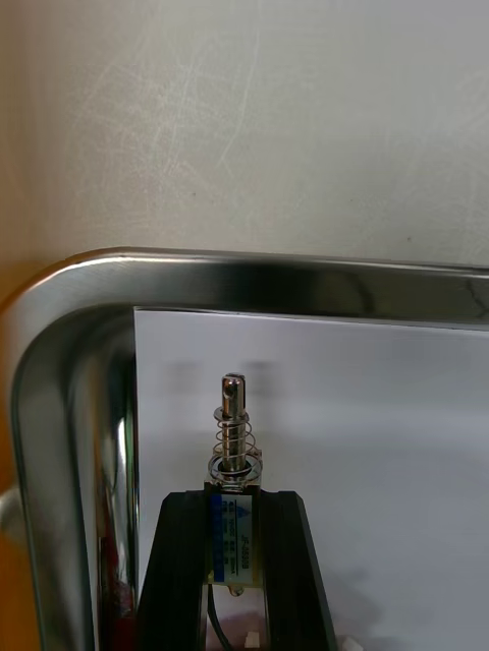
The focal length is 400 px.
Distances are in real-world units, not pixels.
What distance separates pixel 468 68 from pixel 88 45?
0.09 meters

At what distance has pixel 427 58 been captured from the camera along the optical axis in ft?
0.32

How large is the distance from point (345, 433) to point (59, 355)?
0.278 feet

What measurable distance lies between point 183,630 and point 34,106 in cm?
11.7

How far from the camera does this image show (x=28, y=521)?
0.10m

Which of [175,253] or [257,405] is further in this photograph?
[257,405]

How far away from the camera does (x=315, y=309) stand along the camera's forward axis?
8.3 centimetres

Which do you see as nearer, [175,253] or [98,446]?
[175,253]

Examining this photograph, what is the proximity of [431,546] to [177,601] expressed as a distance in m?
0.10

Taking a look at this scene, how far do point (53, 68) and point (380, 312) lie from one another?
0.10m

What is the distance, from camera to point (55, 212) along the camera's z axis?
4.13 inches

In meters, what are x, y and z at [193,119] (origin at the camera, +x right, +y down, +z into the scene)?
(-0.010, -0.049, 0.099)

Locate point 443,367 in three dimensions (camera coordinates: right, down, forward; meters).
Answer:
(0.061, 0.015, 0.117)

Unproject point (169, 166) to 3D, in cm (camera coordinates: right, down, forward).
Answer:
(-1.7, -3.8, 10.2)

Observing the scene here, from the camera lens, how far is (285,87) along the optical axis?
98mm

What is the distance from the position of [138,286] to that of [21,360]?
3.2cm

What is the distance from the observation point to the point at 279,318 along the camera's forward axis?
0.369 feet

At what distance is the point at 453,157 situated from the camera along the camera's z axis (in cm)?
10.2

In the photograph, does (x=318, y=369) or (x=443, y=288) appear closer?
(x=443, y=288)

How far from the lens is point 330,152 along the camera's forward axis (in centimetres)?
10.2

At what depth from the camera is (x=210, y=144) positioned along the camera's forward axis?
0.331 feet
